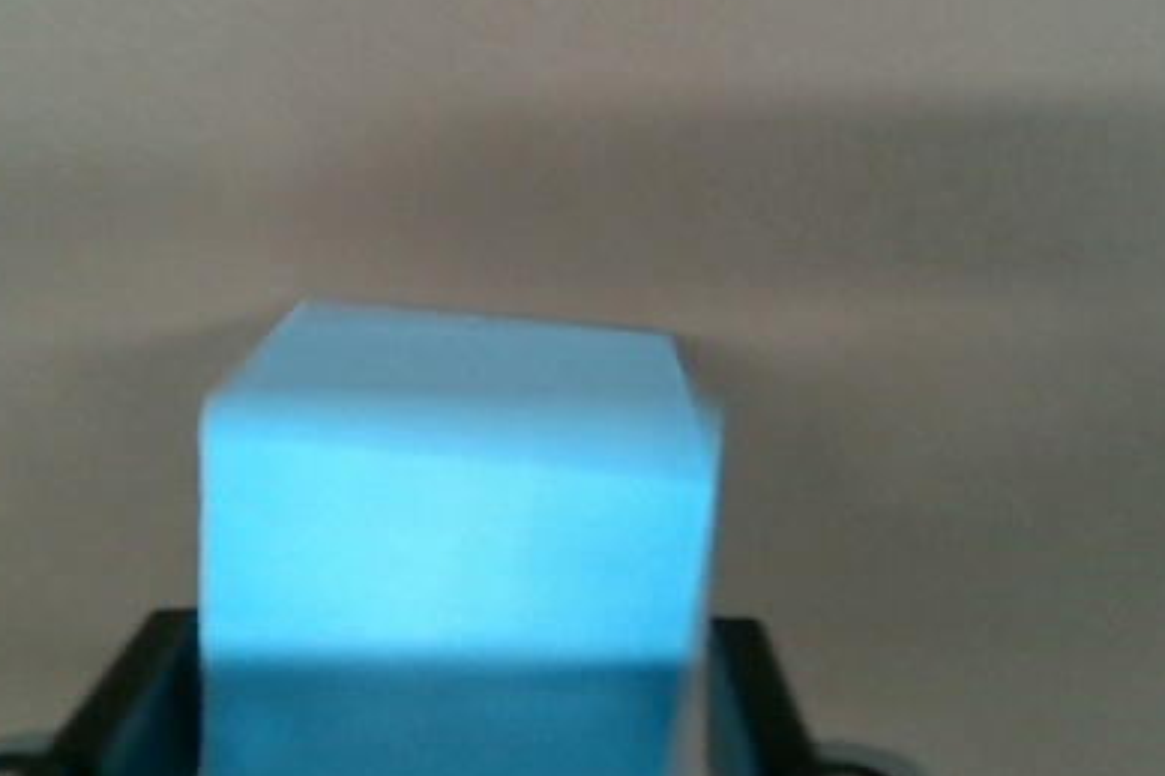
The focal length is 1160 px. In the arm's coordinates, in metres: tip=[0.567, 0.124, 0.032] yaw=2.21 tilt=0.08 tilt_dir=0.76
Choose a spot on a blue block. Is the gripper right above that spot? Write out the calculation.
Blue block: at (450, 555)
Going straight down, the gripper lands at: (464, 666)
Gap right in the picture ≈ 0.000 m
Gap up in the picture ≈ 0.029 m
Picture right, in the arm's axes = (cos(yaw), sin(yaw)) = (cos(2.21), sin(2.21)) = (-0.597, 0.803)
Picture up, in the arm's axes = (-sin(yaw), cos(yaw)) = (-0.803, -0.597)
Move = gap right × picture right + gap up × picture up = 0.000 × (-0.597, 0.803) + 0.029 × (-0.803, -0.597) = (-0.023, -0.017) m
Goal = tip + move = (0.567, 0.124) + (-0.023, -0.017) = (0.544, 0.107) m
Length of the move = √((-0.023)² + (-0.017)²) = 0.029 m
Lined up (within 0.02 m)? 0.029 ≥ 0.02, so no
